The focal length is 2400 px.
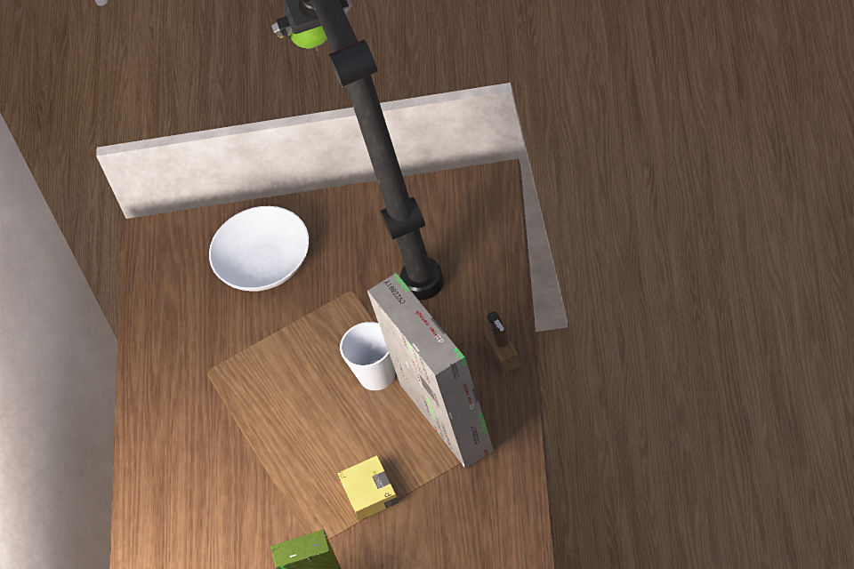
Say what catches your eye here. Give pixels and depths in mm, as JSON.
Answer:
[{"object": "box", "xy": [368, 487], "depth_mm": 3878}, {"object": "cup", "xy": [368, 356], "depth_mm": 4042}]

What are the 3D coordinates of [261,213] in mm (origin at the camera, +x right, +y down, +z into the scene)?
(-293, -125, 4245)

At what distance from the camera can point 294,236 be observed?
4.225m

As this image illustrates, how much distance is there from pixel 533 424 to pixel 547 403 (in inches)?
29.54

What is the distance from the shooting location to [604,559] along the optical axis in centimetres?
445.4

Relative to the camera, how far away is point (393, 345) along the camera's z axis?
385.8 cm

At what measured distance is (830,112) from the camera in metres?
4.960

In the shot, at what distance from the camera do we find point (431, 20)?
5.309 m

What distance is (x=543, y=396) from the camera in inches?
184.51

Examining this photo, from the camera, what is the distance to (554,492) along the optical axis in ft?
14.951

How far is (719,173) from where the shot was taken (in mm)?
4921

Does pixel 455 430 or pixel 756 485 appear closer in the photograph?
pixel 455 430

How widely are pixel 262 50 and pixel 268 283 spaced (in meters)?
1.278

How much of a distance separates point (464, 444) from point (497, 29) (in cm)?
162.8

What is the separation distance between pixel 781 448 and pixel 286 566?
122.4 centimetres

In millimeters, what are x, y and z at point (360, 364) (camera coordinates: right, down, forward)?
(-111, 135, 4040)

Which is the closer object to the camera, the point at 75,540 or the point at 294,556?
the point at 294,556

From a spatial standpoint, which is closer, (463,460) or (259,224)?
(463,460)
